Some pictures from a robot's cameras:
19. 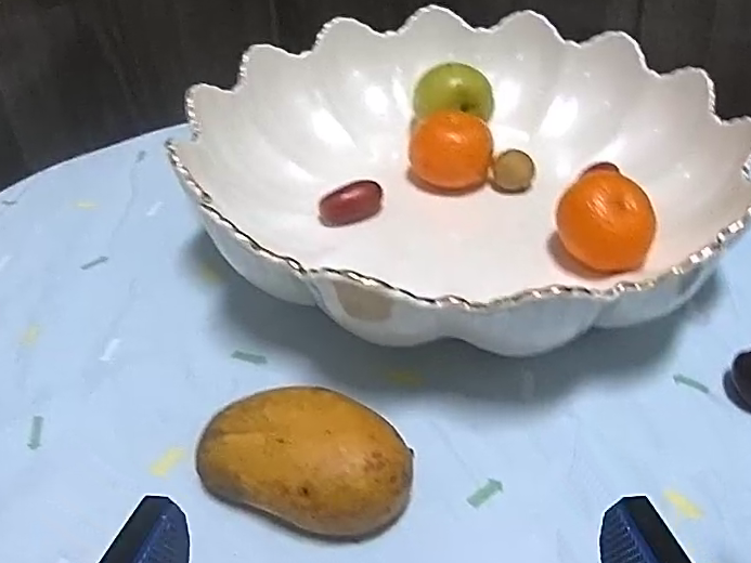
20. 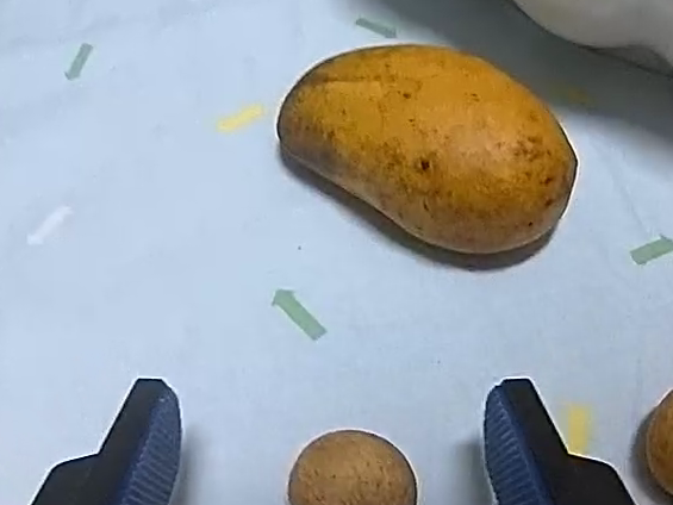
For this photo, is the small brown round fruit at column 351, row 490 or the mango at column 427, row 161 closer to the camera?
the small brown round fruit
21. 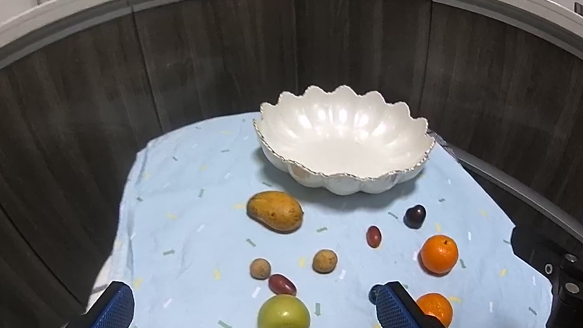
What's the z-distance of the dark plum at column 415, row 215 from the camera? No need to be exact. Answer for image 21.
33 cm
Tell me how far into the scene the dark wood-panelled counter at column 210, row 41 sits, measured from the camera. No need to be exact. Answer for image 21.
59 cm
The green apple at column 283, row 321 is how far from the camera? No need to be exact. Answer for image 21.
23 cm
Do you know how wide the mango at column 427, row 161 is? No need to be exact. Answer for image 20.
5 cm
